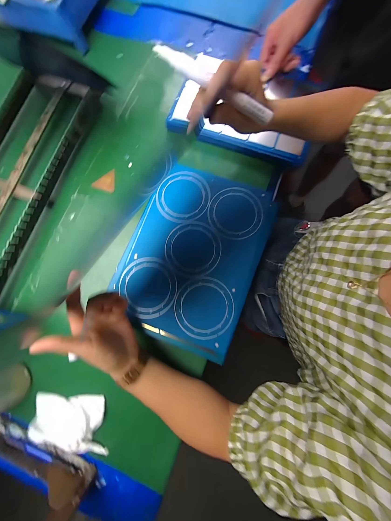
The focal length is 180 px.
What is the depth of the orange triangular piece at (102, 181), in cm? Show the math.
Endpoints: (91, 184), (115, 184)
Physical size ≈ 4.9 cm
Apparent size = 115 − 91 = 24 px
Depth = focal length × physical size / apparent size = 180 × 4.9 / 24 = 36.8 cm
